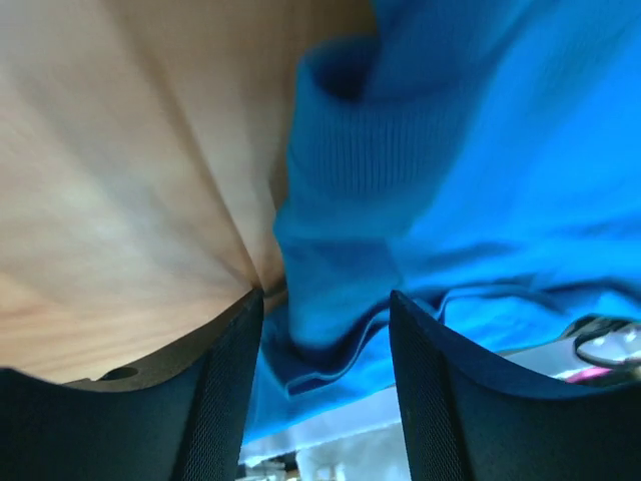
* **depth of the point at <220, 348>:** 3.6 inches
* **measured depth of the point at <219, 47>:** 2.6 inches
* **the point at <540, 28> distance from viewpoint:** 2.8 inches
* **farther from lens, the point at <220, 356> or the point at <313, 18>:** the point at <220, 356>
* **range to the point at <399, 113>:** 3.0 inches
* **depth reading for the point at <11, 123>:** 2.7 inches
* **the point at <540, 28>–the point at <399, 113> distance:** 1.2 inches
